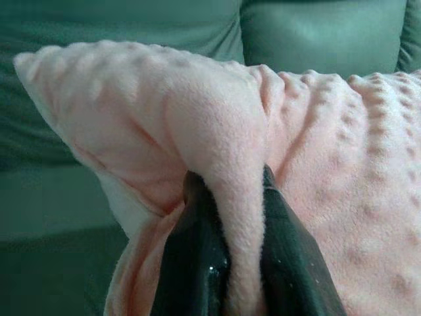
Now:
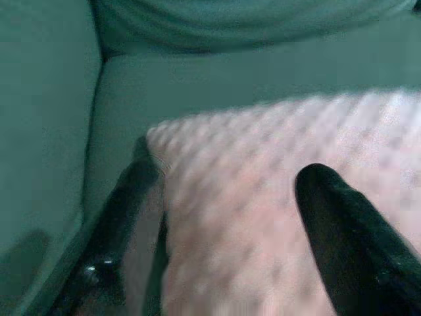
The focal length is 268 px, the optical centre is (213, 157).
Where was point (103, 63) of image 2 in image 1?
out of view
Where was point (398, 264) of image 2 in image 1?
on the gripper
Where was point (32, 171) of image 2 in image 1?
out of view
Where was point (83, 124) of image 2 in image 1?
out of view
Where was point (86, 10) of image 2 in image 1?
out of view
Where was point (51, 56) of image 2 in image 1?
out of view
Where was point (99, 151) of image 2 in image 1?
out of view
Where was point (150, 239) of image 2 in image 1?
on the gripper
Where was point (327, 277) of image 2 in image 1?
on the gripper
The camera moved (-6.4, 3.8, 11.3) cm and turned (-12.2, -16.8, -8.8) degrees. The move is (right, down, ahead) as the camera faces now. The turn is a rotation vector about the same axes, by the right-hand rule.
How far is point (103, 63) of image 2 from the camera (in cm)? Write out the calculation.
Same point in image 1: out of view, so can't triangulate
Depth ≈ 36.4 cm
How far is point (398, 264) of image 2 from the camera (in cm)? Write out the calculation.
Same point in image 1: it moves with the camera, so can't triangulate
Depth ≈ 5.8 cm
